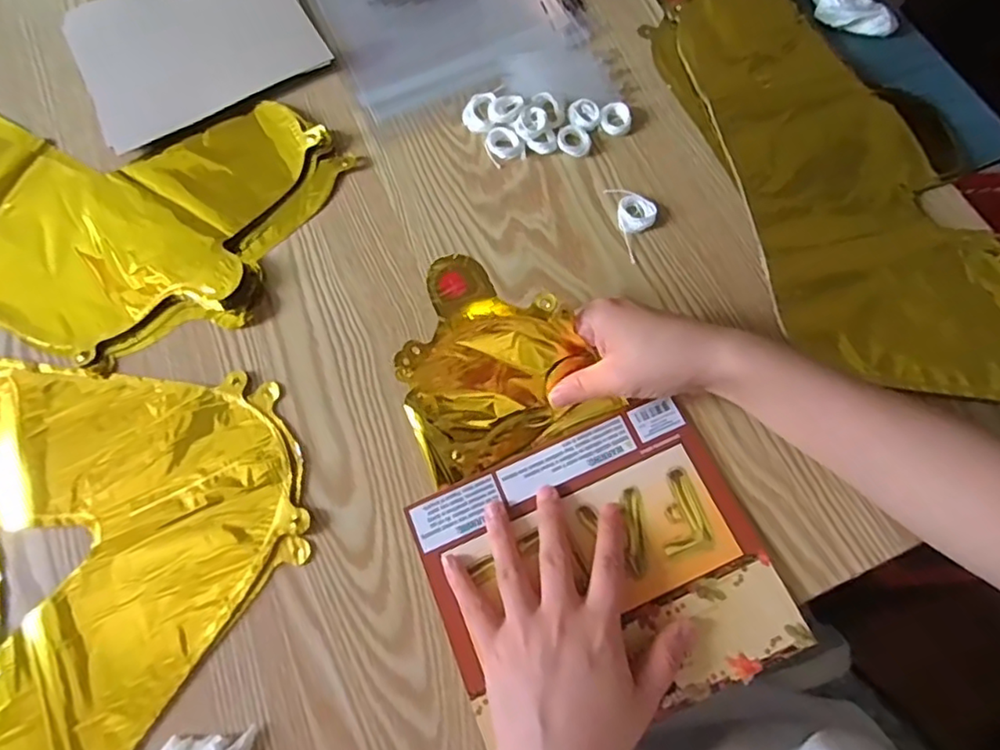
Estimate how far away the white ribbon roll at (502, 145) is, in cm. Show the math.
Edge pixels: (484, 145), (525, 145)
True span ≈ 3.3 cm
Span in pixels = 525 - 484 = 41 px
Focal length ≈ 620 px
Distance = focal length · true span / span in pixels = 620 · 3.3 / 41 = 49.9 cm
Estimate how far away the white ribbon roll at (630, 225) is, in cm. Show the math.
Edge pixels: (608, 188), (636, 263)
True span ≈ 6.0 cm
Span in pixels = √((636 - 608)² + (263 - 188)²) = 80 px
Distance = focal length · true span / span in pixels = 620 · 6.0 / 80 = 46.5 cm
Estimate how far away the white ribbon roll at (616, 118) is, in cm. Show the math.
Edge pixels: (616, 101), (616, 137)
True span ≈ 2.9 cm
Span in pixels = 137 - 101 = 36 px
Distance = focal length · true span / span in pixels = 620 · 2.9 / 36 = 49.9 cm
